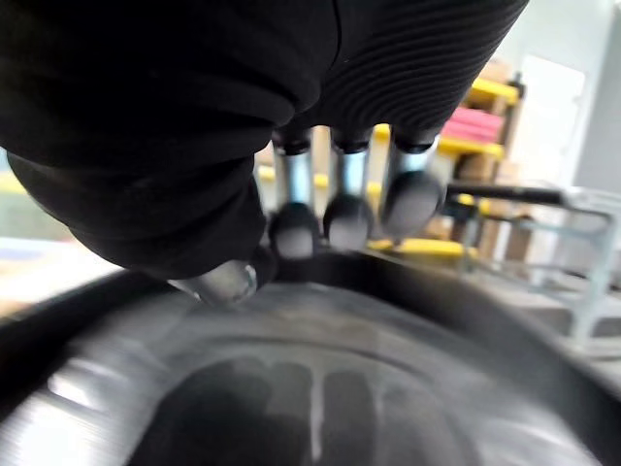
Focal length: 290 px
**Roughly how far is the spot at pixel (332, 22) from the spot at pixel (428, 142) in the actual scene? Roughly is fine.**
2in

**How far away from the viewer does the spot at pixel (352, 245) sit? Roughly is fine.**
5in

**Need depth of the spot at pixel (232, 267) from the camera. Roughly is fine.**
3in

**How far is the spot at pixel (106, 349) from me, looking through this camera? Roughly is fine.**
6in

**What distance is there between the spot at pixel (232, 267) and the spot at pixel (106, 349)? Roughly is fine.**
4in

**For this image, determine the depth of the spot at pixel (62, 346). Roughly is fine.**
5in

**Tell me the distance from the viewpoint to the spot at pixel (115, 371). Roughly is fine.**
5in

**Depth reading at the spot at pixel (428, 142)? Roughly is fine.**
4in

